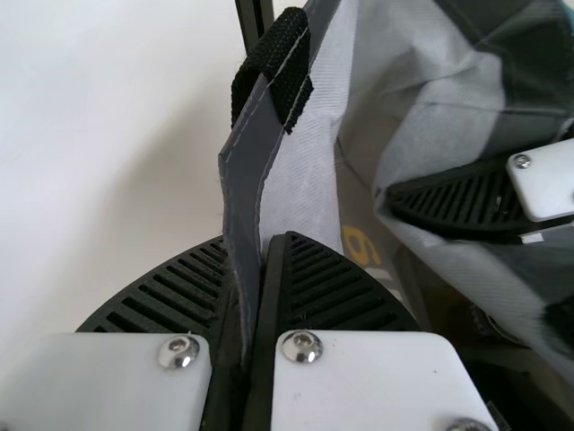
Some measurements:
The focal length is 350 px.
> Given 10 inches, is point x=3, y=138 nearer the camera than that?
yep
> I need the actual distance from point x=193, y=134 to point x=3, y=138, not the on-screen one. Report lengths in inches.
5 inches
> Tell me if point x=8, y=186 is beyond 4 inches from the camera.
yep
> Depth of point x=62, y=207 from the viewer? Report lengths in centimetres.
22 centimetres
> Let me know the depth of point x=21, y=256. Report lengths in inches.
8 inches
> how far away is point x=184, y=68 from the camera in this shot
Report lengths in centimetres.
25 centimetres
